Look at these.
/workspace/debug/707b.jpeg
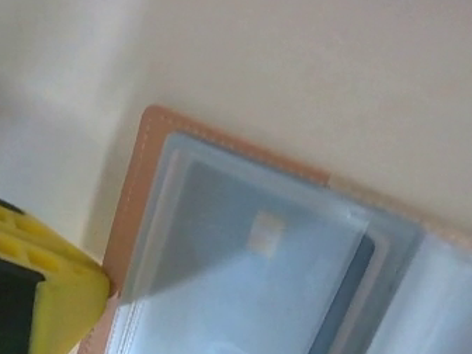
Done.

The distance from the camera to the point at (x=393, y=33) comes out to 6 inches.
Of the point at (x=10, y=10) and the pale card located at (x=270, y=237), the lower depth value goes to the pale card located at (x=270, y=237).
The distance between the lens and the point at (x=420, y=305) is 5 inches.
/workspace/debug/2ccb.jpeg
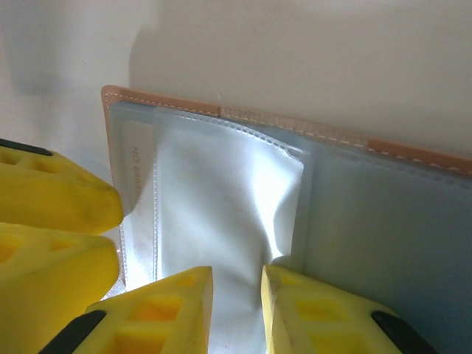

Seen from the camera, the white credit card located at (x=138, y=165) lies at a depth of 4 inches.
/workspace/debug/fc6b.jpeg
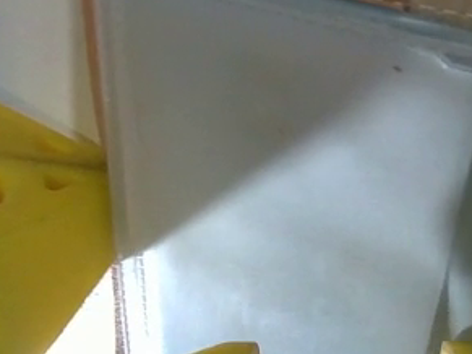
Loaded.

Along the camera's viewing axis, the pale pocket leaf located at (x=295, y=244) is 4 inches out.
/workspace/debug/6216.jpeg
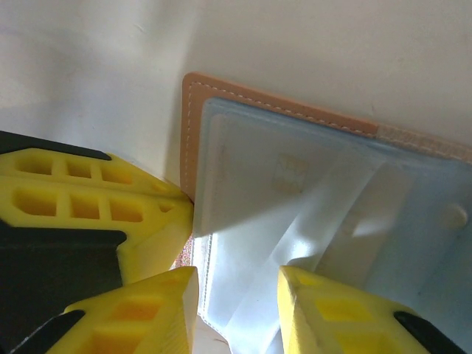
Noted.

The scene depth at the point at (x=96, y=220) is 3 inches.
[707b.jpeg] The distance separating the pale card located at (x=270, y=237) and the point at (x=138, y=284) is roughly 2 inches.
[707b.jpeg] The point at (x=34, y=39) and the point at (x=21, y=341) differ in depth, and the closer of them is the point at (x=21, y=341).
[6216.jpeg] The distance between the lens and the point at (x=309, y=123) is 3 inches.
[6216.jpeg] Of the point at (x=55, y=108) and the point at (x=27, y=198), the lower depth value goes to the point at (x=27, y=198).
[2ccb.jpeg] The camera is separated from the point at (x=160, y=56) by 4 inches.
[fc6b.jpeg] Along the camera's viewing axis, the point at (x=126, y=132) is 4 inches out.
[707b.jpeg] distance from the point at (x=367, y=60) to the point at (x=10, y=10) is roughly 5 inches
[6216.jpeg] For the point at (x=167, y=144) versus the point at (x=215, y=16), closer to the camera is the point at (x=215, y=16).
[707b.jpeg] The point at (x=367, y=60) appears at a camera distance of 6 inches.
